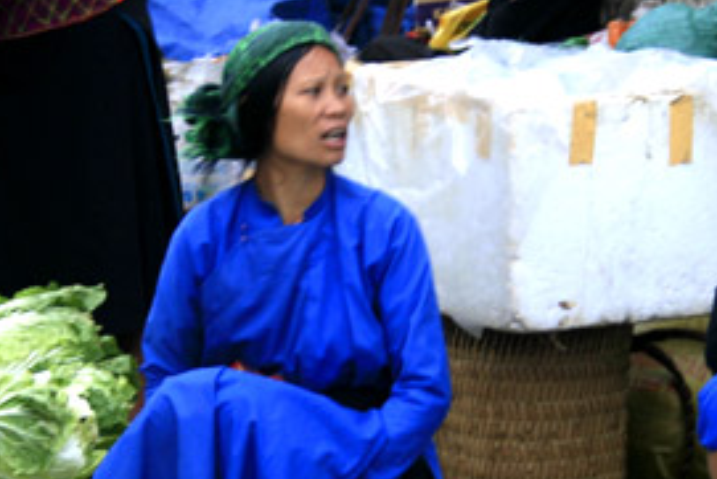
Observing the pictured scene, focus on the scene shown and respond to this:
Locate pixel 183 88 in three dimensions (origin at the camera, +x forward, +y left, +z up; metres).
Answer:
(7.42, 0.67, 0.57)

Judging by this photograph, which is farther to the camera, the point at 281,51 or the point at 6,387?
the point at 6,387

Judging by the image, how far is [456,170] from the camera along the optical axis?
14.6 feet

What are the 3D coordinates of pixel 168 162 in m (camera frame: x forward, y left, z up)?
(5.23, 0.51, 0.21)

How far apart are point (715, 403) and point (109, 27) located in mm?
2000

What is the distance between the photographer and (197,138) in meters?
3.86

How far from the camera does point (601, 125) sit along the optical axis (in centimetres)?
436

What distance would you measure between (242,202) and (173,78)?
3.81 m

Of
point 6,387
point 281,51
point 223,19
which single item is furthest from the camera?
point 223,19

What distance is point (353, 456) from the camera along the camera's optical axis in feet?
11.6

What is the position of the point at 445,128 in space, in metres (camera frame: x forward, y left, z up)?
(4.47, -0.20, 0.26)

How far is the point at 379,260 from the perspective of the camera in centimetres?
373

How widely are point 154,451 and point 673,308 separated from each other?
4.61ft

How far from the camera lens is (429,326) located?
144 inches

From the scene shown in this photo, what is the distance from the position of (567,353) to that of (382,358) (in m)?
0.93

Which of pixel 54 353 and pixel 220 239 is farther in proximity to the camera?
pixel 54 353

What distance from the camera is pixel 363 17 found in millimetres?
9600

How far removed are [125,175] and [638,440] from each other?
4.88 feet

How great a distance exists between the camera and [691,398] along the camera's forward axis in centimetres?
487

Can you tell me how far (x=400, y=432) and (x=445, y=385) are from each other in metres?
0.13

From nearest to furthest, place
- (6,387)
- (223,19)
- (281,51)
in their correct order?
(281,51) → (6,387) → (223,19)

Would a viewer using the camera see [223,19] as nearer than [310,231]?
No

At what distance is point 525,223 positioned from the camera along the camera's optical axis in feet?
14.2
